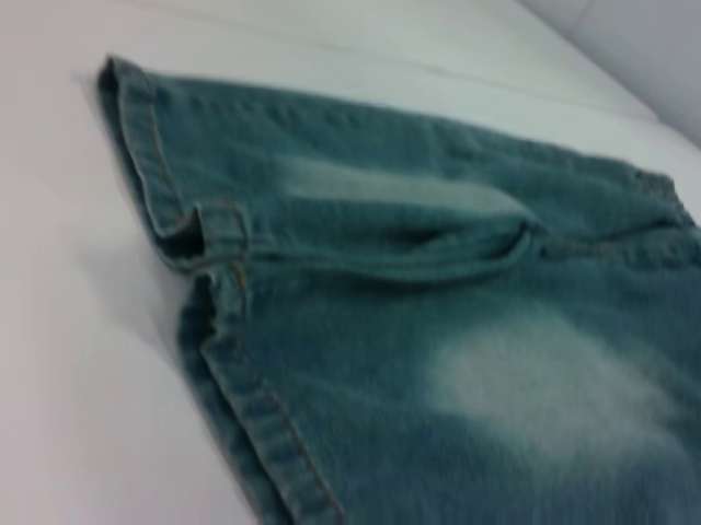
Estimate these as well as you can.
Q1. Distance of the shorts at column 438, row 327 from camera < 61 cm? Answer yes or no.
A1. yes

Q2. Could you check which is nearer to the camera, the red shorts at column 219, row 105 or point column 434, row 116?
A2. I don't see any red shorts in this image.

